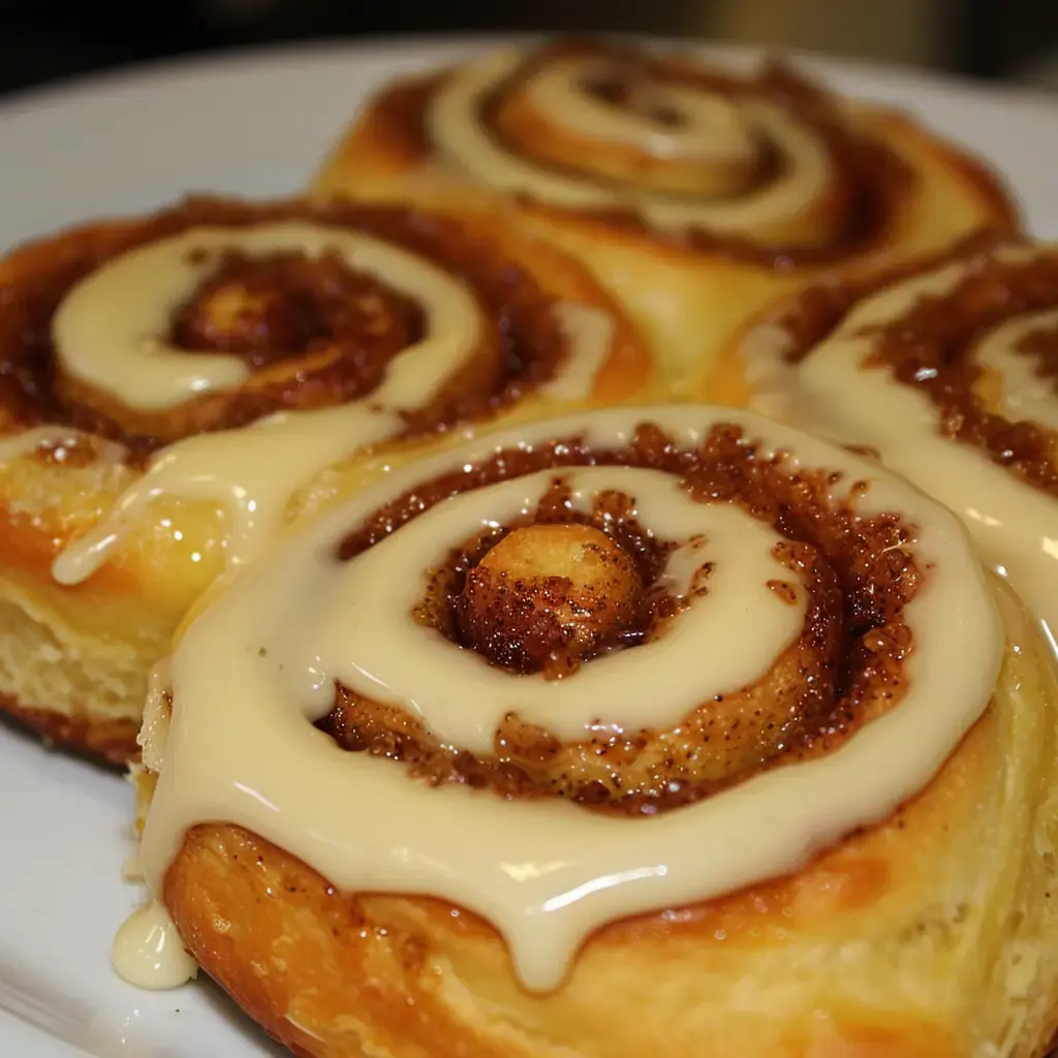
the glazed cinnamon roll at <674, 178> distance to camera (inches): 11.1
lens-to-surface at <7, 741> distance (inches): 8.9
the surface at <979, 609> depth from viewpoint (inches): 7.6
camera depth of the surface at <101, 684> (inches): 8.7
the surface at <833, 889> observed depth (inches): 7.1
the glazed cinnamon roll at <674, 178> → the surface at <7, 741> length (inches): 4.8
